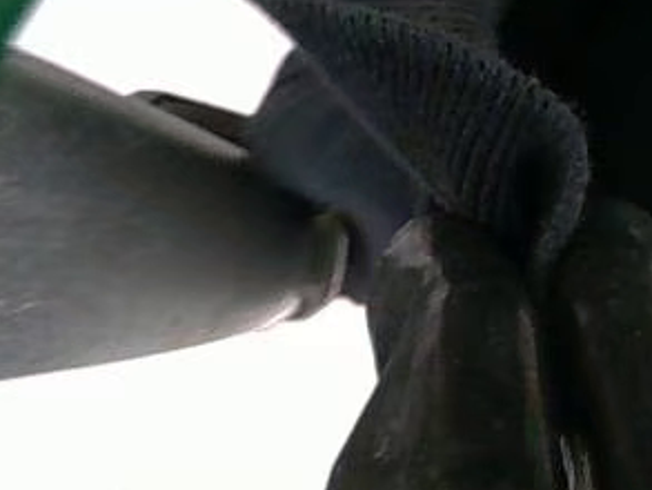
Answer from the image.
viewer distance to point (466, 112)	0.078 meters.
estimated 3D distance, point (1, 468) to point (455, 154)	0.749 meters.
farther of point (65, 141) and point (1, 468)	Point (1, 468).
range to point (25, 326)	0.192 meters.
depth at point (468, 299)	0.068 meters.
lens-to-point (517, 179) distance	0.078 meters.
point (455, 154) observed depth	0.080 meters.
